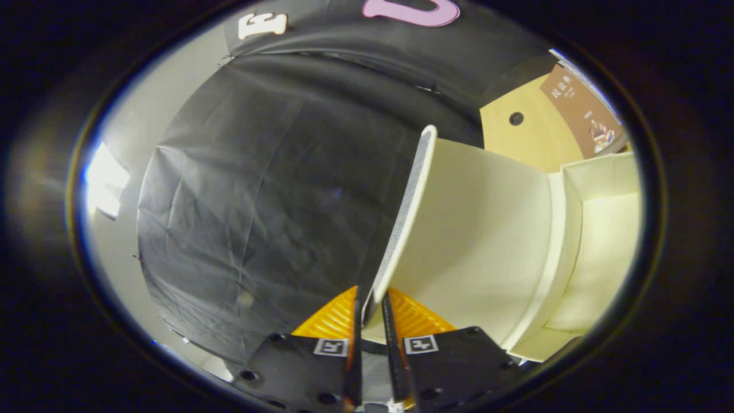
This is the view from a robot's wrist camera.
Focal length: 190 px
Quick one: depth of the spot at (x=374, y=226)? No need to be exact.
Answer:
0.54 metres
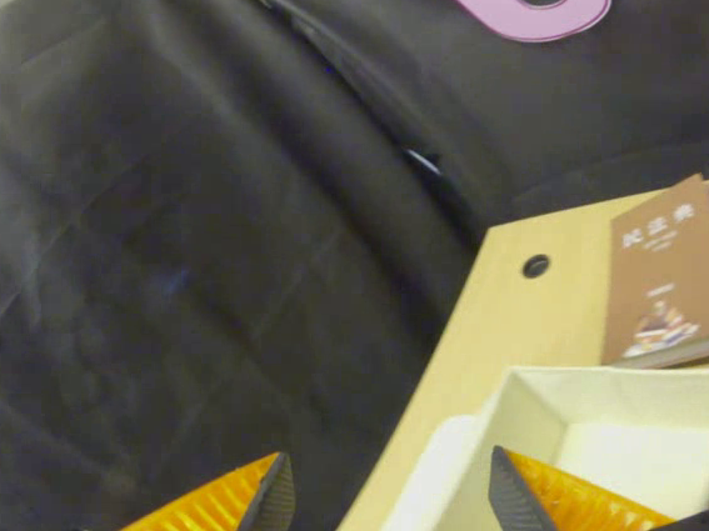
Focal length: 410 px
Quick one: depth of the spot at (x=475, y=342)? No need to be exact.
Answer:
0.62 metres
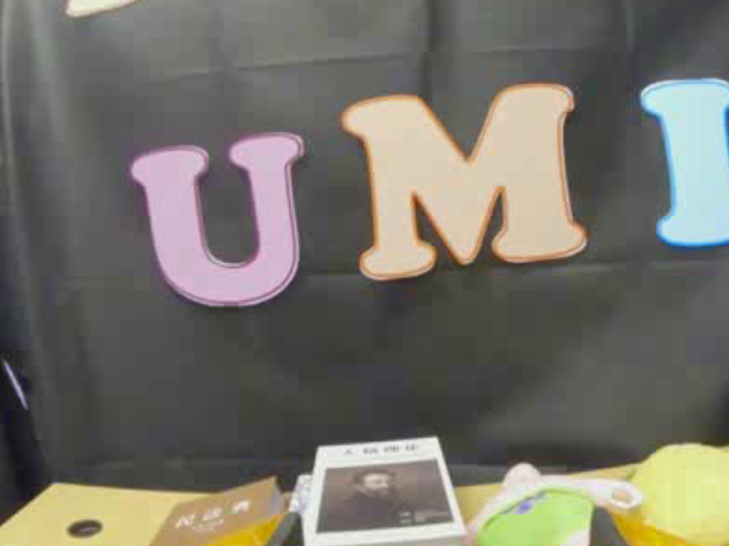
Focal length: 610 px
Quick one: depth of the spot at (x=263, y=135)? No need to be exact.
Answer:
1.03 metres
